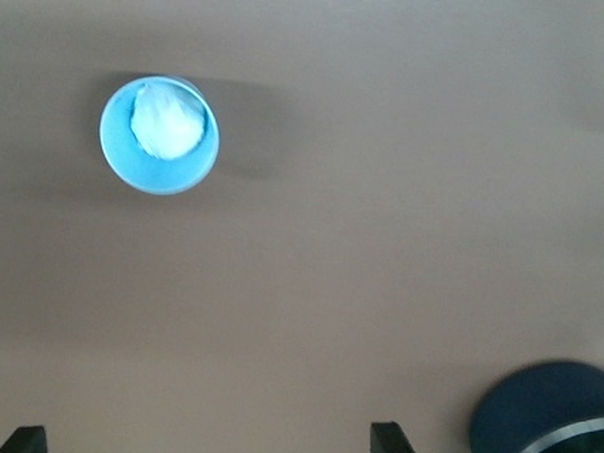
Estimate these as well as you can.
EE vertical move in image to aim at the blue cup at [156, 175]: up
the blue cup at [156, 175] side relative to gripper (left/right): left
jaw tips to the blue cup at [156, 175] forward along the gripper's axis: 24.5 cm
